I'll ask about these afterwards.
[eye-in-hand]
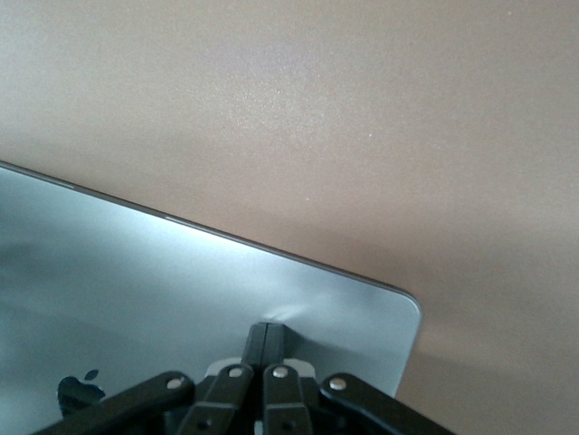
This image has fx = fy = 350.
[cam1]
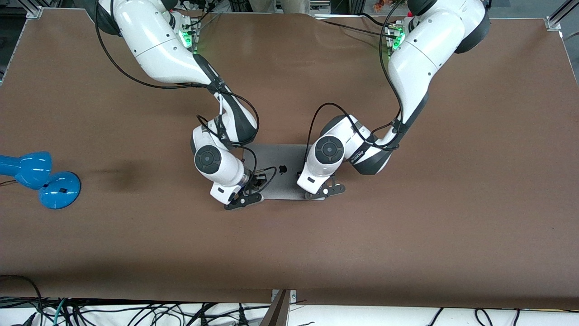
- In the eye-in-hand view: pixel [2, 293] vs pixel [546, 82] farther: pixel [2, 293]
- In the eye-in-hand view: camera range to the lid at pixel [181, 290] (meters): 0.170
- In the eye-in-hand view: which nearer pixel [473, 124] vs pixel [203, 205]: pixel [473, 124]
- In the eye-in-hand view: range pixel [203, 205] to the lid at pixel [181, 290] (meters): 0.043
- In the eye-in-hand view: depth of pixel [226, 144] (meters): 0.165
